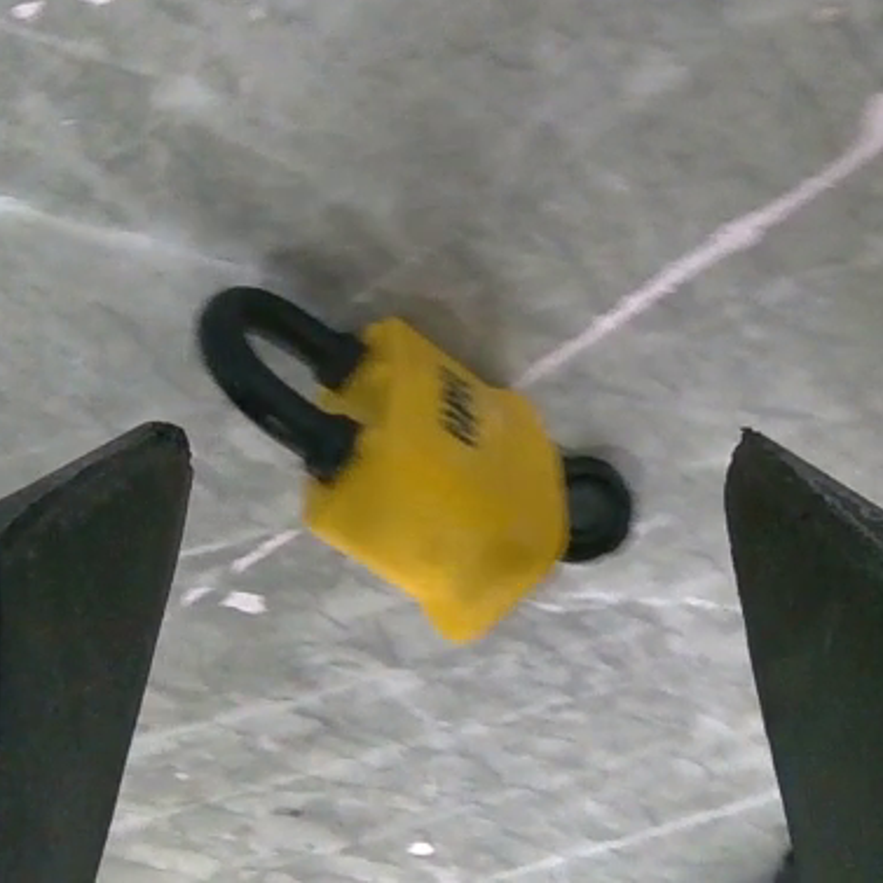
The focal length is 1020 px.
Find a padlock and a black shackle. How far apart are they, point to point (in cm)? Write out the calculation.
Padlock: at (453, 502), depth ≈ 15.2 cm
Black shackle: at (247, 310), depth ≈ 16.1 cm
Difference across the image ≈ 4.4 cm
Depth difference = 16.1 − 15.2 = 0.9 cm
Straight-line distance = √(difference across the image² + depth difference²) = √(4.4² + 0.9²) = 4.5 cm
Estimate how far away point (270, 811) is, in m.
0.257
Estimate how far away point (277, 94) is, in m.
0.159
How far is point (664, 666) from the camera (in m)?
0.257
